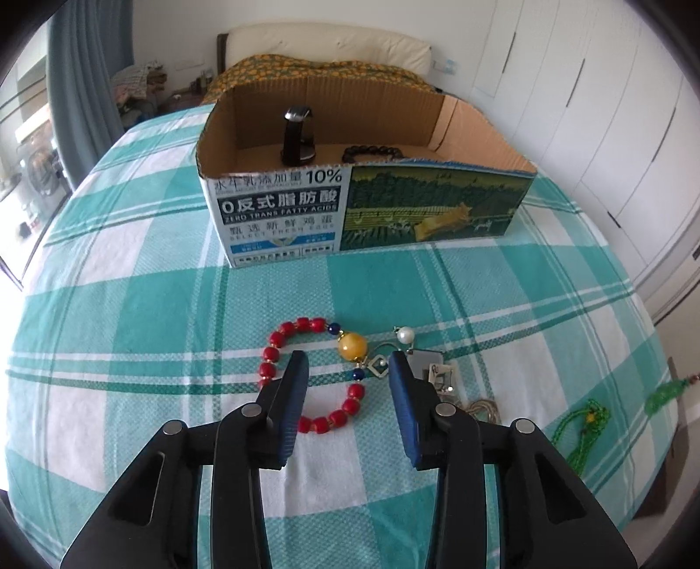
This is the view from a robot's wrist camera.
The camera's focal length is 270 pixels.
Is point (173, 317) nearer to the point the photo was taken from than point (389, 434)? no
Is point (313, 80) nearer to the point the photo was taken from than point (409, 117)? yes
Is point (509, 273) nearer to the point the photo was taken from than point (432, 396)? no
